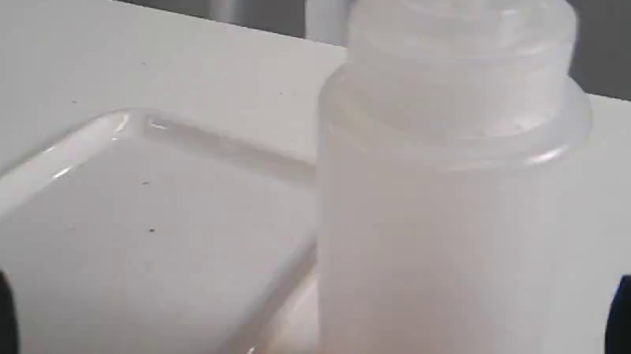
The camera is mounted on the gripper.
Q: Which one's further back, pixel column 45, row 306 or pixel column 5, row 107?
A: pixel column 5, row 107
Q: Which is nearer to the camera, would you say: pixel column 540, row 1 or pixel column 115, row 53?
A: pixel column 540, row 1
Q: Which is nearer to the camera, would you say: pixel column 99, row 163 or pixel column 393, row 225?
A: pixel column 393, row 225
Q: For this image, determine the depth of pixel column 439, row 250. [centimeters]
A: 17.0
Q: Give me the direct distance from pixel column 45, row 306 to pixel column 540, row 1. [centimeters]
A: 24.8
